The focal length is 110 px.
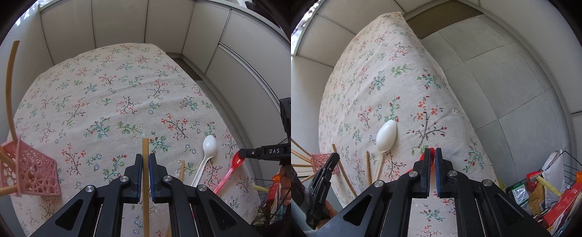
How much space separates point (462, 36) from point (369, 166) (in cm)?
68.5

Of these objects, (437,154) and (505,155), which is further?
(505,155)

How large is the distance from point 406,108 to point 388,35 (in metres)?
0.221

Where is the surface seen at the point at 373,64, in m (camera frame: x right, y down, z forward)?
(-0.139, -0.136, 0.207)

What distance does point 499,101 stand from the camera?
0.393 m

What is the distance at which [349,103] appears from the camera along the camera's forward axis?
0.233 m

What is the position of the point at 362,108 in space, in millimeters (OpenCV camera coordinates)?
(-153, -32, 204)

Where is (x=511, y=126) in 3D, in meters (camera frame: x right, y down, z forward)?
(0.315, 0.014, 0.369)

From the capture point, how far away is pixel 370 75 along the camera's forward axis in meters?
0.203

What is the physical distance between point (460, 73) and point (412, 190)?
0.494 m

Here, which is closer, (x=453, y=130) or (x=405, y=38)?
(x=453, y=130)

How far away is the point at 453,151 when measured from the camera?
0.132 meters

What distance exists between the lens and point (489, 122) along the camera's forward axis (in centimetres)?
40.4

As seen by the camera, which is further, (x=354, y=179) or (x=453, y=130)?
(x=354, y=179)

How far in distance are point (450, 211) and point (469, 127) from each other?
13.1cm

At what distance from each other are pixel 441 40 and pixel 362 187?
72.9cm

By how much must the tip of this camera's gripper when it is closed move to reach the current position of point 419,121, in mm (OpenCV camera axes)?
(-19, -38, 20)

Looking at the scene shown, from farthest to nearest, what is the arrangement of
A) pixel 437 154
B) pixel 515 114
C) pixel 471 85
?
pixel 471 85 > pixel 515 114 > pixel 437 154

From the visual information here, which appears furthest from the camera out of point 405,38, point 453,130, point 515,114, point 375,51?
point 515,114

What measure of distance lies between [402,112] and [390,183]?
4.29 inches

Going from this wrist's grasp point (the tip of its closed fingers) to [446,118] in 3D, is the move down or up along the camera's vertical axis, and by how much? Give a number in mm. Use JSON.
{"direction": "up", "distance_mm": 42}

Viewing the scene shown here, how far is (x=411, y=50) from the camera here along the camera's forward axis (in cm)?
17.8

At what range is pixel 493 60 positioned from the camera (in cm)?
40.4

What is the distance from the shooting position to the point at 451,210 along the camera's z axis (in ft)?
0.412

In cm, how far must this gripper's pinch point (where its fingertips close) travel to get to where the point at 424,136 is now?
2.7

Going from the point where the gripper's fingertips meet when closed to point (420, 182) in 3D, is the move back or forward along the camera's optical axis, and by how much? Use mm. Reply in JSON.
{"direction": "back", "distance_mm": 55}

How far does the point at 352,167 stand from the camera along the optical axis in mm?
215
